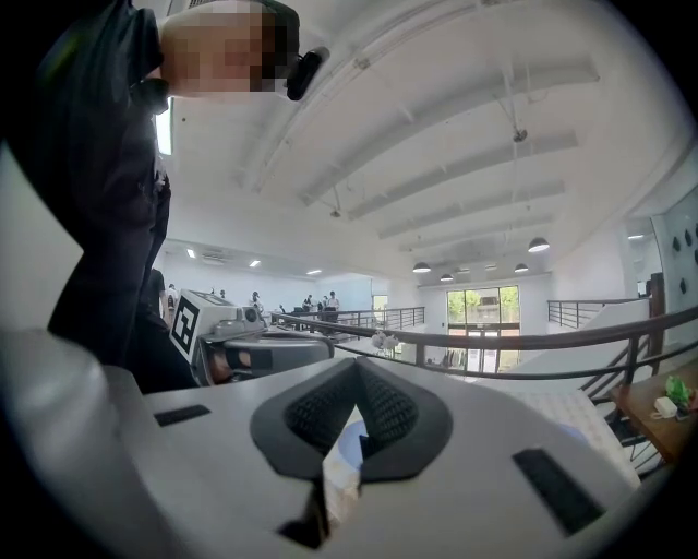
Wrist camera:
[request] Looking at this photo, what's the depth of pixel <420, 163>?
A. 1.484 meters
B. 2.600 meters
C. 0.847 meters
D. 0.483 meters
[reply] B.
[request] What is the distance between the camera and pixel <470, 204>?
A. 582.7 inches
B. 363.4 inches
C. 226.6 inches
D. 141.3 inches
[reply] D.
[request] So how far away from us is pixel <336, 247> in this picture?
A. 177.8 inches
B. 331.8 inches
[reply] A.
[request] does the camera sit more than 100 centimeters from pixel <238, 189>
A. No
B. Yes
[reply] B.
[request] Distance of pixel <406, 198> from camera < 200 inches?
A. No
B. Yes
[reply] B.
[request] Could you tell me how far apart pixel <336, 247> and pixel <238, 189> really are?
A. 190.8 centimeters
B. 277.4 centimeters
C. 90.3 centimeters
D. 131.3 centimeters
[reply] B.
